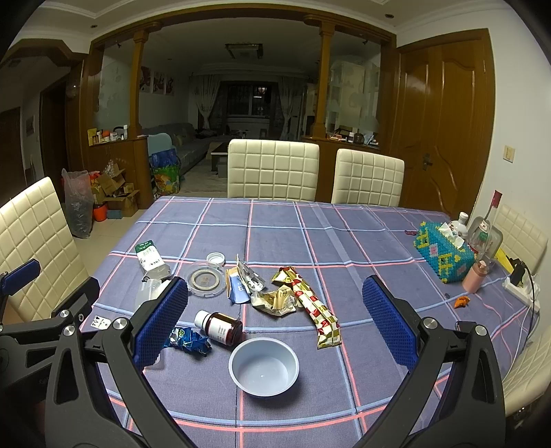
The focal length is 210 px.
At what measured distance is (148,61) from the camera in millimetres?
2569

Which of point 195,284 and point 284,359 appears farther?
point 195,284

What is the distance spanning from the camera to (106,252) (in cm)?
149.0

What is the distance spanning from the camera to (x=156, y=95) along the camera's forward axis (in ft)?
10.877

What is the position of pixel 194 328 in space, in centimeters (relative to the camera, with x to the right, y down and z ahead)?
(-13.3, 17.8, 30.3)

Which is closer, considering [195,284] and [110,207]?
[195,284]

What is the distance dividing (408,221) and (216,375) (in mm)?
839

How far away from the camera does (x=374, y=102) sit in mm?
2059

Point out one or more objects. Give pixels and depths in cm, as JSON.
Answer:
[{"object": "long red-gold wrapper", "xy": [315, 310], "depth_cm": 32.7}, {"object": "gold wrapper", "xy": [276, 298], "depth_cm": 34.8}, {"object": "counter", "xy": [276, 220], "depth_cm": 66.1}, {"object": "bottle", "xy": [220, 328], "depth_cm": 27.0}, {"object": "grey bowl", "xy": [263, 366], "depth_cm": 24.0}]

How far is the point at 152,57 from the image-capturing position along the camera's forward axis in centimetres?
261.9

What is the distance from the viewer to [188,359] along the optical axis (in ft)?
0.820

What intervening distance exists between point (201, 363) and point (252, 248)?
0.311m

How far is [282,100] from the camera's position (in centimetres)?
508.8

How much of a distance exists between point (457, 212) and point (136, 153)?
3.073 m

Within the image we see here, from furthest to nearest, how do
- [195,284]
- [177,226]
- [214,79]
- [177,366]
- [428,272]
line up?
1. [214,79]
2. [177,226]
3. [428,272]
4. [195,284]
5. [177,366]

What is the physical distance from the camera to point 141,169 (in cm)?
206.0

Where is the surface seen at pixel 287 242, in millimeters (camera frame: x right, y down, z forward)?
(34, 56, 556)

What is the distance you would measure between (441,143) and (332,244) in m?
1.486
